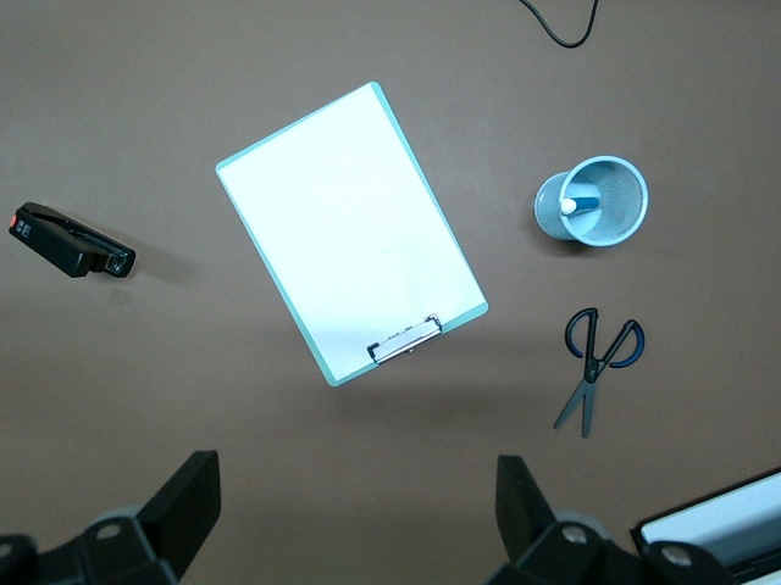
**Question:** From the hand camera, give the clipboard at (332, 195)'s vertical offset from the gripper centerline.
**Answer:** 132 millimeters up in the wrist view.

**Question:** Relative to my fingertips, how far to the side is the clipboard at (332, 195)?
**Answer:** 59 millimeters left to line up with the clipboard at (332, 195).

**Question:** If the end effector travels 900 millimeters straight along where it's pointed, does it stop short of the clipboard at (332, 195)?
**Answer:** no

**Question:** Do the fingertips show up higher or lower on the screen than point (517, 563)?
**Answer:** The fingertips are higher in the image.

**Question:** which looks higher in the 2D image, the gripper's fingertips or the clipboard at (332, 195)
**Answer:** The clipboard at (332, 195) is higher in the 2D image.

